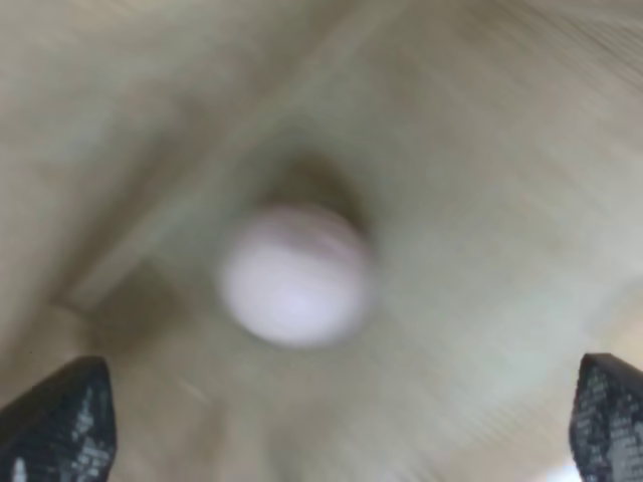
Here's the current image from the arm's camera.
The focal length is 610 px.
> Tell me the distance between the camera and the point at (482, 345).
The distance between the lens and the point at (482, 345) is 25.7 cm.
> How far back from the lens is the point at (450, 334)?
The image puts the point at (450, 334) at a depth of 26.1 cm.
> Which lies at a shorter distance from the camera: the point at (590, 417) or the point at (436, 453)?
Between the point at (590, 417) and the point at (436, 453), the one more in the foreground is the point at (590, 417).
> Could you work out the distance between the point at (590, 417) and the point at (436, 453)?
The distance of the point at (590, 417) from the point at (436, 453) is about 16.3 cm.
